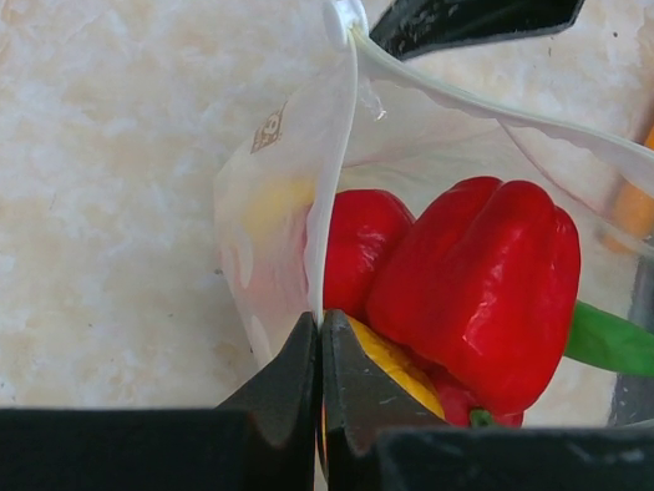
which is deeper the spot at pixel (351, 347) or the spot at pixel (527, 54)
spot at pixel (527, 54)
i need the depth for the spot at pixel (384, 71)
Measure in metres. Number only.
0.174
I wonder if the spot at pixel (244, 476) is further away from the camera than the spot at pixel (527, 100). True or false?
false
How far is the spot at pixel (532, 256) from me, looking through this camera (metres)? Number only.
0.201
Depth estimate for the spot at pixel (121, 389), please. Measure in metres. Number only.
0.358
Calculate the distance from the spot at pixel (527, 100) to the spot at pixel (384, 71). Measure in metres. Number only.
0.312
